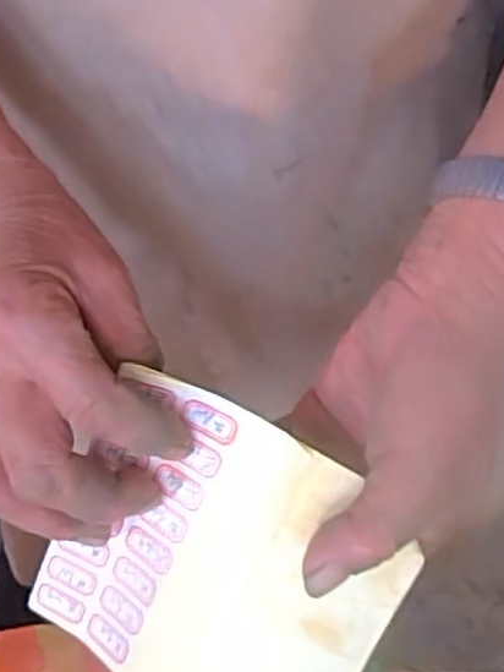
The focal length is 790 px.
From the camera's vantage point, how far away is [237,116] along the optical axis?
318mm

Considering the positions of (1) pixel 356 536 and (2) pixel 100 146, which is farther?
(2) pixel 100 146

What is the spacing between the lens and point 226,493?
28.4cm

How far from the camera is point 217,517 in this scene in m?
0.286

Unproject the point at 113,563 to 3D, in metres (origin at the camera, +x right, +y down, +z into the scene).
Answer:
(-0.054, 0.088, 0.307)

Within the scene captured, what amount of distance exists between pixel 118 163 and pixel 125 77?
4.6 centimetres

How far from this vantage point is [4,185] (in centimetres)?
28.3

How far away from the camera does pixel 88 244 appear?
0.280 metres

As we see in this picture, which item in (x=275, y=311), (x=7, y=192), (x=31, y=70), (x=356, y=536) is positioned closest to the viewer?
(x=356, y=536)

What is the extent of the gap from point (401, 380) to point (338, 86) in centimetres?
12.6

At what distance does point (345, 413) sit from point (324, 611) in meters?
0.070

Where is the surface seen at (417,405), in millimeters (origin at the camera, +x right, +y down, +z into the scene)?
(52, 22, 248)

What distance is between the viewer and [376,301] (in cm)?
28.4

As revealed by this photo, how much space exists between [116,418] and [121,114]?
0.147 m

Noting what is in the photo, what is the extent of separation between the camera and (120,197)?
370mm

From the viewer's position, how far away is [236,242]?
0.356 m

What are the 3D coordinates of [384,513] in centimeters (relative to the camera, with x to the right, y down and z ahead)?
(4.1, 5.5, 24.8)

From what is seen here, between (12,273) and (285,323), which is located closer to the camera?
(12,273)

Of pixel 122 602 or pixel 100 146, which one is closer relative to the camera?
pixel 122 602

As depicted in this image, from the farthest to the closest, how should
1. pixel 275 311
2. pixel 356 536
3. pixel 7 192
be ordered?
pixel 275 311
pixel 7 192
pixel 356 536

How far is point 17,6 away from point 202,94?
0.087 m

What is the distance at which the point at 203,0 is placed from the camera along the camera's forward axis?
0.289m

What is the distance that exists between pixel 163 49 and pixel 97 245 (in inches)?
3.34
